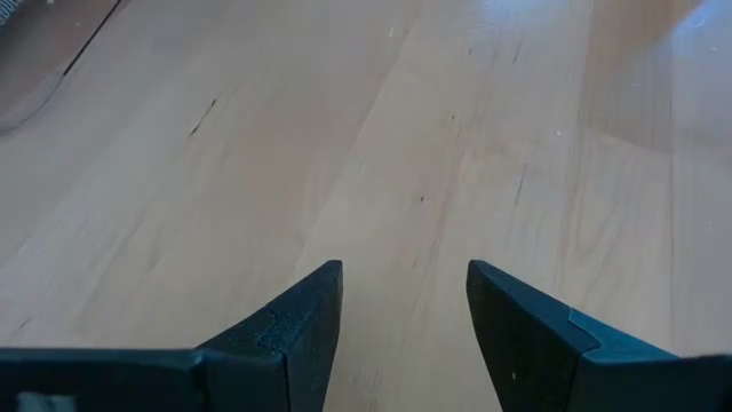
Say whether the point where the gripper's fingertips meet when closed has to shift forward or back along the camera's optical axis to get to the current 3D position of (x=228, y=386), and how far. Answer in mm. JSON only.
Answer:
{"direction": "back", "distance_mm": 69}

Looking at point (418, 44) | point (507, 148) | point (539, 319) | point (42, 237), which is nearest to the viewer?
point (539, 319)

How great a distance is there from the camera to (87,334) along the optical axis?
0.400 feet

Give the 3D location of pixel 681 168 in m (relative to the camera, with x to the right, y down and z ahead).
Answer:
(0.149, -0.019, 0.174)

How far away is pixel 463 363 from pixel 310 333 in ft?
0.256

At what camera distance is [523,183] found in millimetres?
163

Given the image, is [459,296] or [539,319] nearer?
[539,319]

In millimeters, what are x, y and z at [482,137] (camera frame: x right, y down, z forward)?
(53, -33, 173)

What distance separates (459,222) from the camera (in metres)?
0.152

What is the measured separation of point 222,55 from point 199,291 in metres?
0.117

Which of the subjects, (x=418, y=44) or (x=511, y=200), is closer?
(x=511, y=200)

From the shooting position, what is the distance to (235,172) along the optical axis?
6.06 inches

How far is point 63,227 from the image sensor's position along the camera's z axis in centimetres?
13.7

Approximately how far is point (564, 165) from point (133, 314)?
0.607 ft

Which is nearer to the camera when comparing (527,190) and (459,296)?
(459,296)

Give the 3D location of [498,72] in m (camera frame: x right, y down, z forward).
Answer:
(0.067, -0.071, 0.192)

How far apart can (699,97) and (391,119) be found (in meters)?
0.169

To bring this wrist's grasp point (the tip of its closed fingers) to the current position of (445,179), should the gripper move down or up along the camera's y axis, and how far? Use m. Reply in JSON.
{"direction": "up", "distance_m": 0.032}

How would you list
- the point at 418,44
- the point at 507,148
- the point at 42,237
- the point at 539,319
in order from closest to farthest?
the point at 539,319 → the point at 42,237 → the point at 507,148 → the point at 418,44

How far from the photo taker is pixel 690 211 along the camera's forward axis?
164mm

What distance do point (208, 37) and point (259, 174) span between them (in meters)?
0.088

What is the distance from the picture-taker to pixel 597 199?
0.533 feet

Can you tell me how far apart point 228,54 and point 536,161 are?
15.8 cm

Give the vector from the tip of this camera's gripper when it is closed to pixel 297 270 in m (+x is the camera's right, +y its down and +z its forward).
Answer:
(-0.037, 0.004, 0.028)

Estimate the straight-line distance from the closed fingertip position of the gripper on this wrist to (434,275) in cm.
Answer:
3.5

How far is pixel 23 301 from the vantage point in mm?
125

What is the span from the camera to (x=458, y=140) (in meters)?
0.171
